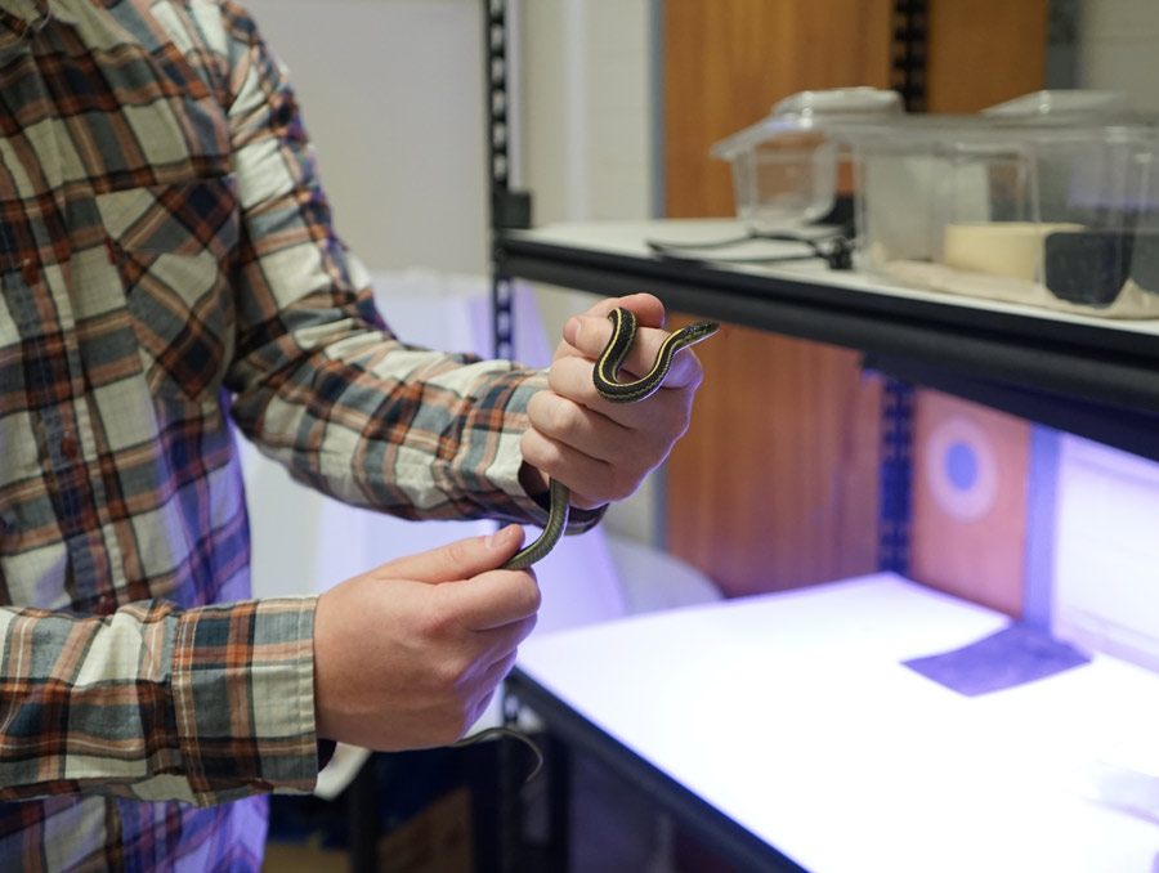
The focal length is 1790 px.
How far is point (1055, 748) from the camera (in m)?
1.20
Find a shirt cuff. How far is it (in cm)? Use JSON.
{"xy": [247, 698], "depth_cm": 100.0}
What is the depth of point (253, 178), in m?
1.33
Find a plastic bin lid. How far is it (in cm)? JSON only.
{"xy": [813, 115], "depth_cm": 128.2}
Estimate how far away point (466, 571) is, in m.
1.00
